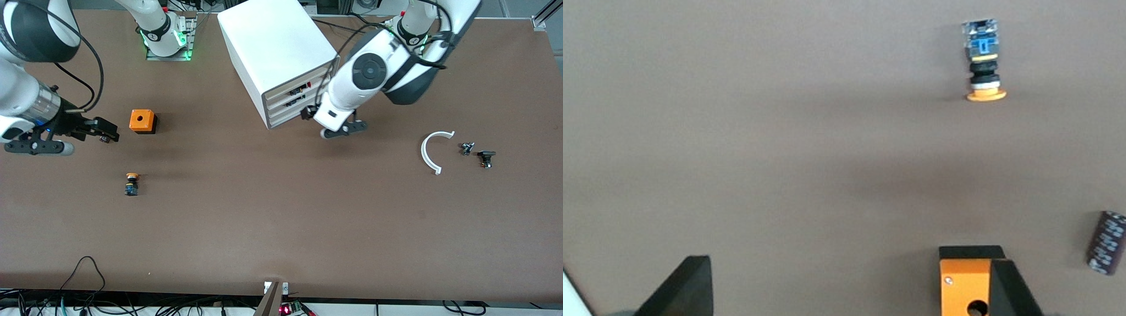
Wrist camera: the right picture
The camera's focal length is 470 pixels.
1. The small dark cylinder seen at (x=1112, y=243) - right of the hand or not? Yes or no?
yes
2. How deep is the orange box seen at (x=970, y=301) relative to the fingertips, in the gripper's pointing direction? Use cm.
28.9 centimeters
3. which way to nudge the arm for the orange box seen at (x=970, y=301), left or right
right
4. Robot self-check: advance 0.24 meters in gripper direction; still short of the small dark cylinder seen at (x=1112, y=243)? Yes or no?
yes
